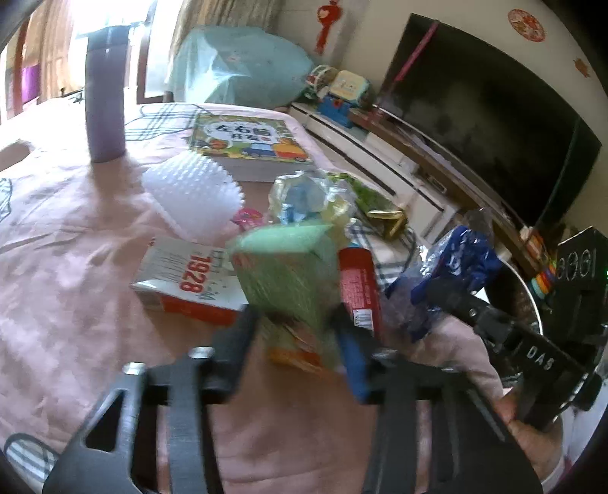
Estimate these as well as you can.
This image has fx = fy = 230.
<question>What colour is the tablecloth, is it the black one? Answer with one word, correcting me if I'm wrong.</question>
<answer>Pink</answer>
<question>What distance separates the surface at (223, 101) from the camera?</question>
<answer>1152 mm</answer>
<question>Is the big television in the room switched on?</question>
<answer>No, its screen is dark.</answer>
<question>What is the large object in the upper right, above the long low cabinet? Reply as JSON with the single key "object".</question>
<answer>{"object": "television"}</answer>
<question>Kindly provide the distance between the green carton at (285, 281) and the surface at (287, 354).</question>
<answer>58 mm</answer>
<question>How much further from the lens than the green carton at (285, 281) is the surface at (211, 221)?</question>
<answer>70 mm</answer>
